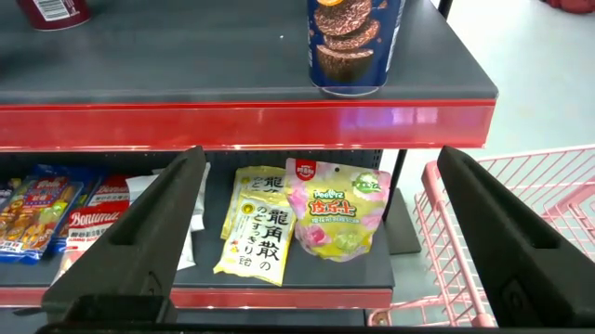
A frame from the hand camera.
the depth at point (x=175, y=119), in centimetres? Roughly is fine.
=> 25
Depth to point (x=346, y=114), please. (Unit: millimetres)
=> 243
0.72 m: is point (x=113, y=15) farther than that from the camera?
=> No.
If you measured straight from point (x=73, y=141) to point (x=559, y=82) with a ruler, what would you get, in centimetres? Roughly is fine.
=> 259
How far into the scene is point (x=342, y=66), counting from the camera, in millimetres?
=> 220
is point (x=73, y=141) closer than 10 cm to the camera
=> No.
